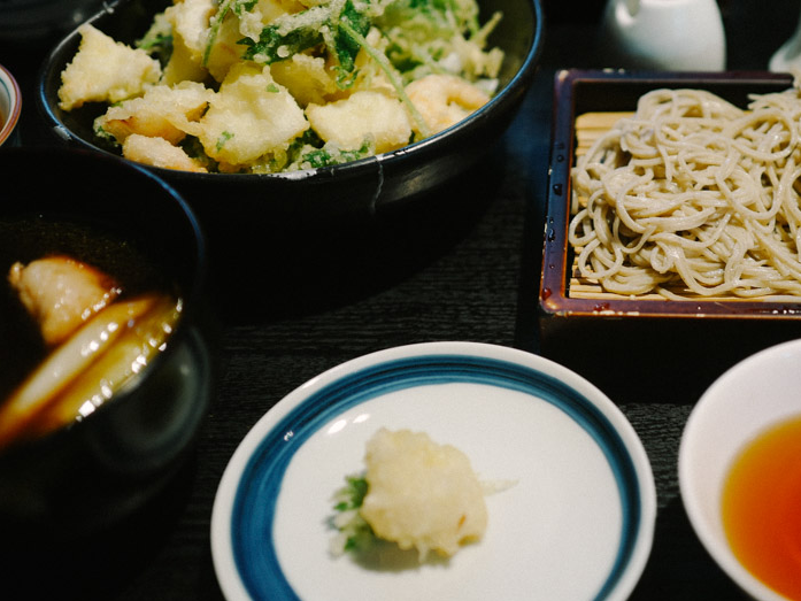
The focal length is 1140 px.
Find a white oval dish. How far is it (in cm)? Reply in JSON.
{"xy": [471, 591], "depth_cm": 28.1}
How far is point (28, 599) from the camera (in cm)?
29.5
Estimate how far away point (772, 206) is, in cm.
37.6
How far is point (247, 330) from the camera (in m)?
0.364
